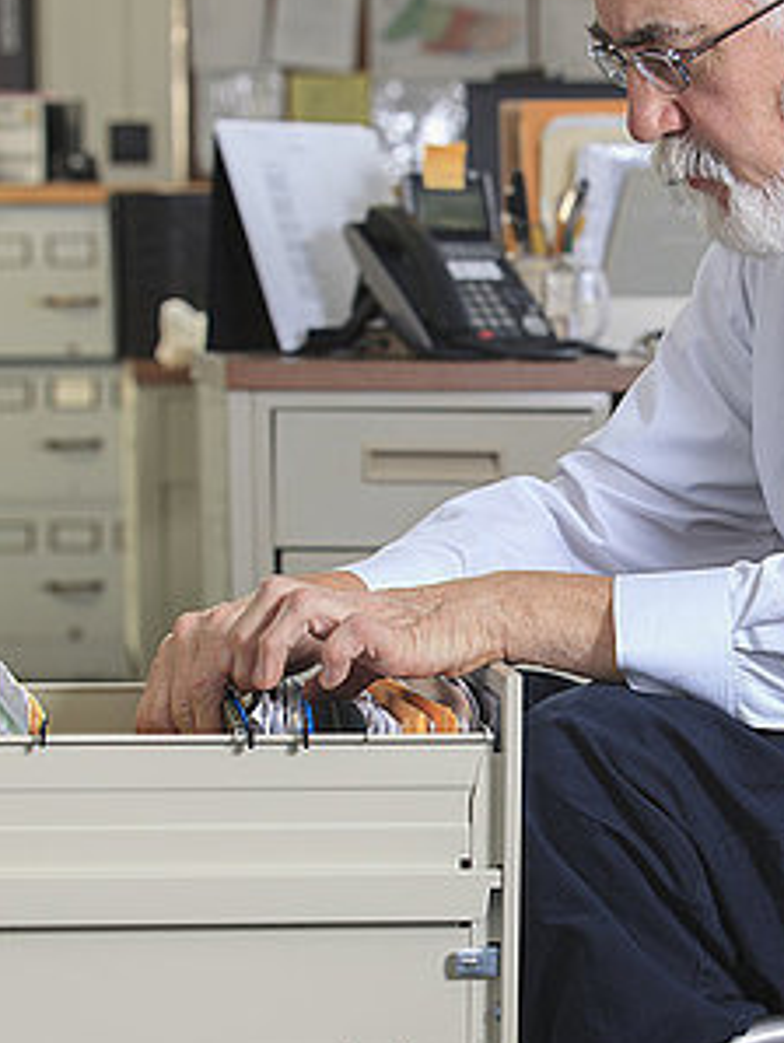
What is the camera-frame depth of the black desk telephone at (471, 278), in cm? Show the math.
Opposite edges: (425, 188), (531, 359)
True size across the line of sight ≈ 23.8 cm
Size in pixels = √((531 - 425)² + (359 - 188)²) = 201 px
Focal length ≈ 2670 px
Distance from the camera = focal length · true size / size in pixels = 2670 · 23.8 / 201 = 316.1 cm
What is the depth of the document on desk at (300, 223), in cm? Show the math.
Opposite edges: (294, 123), (294, 355)
True size across the line of sight ≈ 29.0 cm
Size in pixels = 355 - 123 = 232 px
Distance from the camera = focal length · true size / size in pixels = 2670 · 29.0 / 232 = 333.8 cm
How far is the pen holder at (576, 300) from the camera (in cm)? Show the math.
Opposite edges: (573, 258), (573, 341)
True size across the line of sight ≈ 10.7 cm
Size in pixels = 341 - 258 = 83 px
Distance from the camera = focal length · true size / size in pixels = 2670 · 10.7 / 83 = 344.2 cm
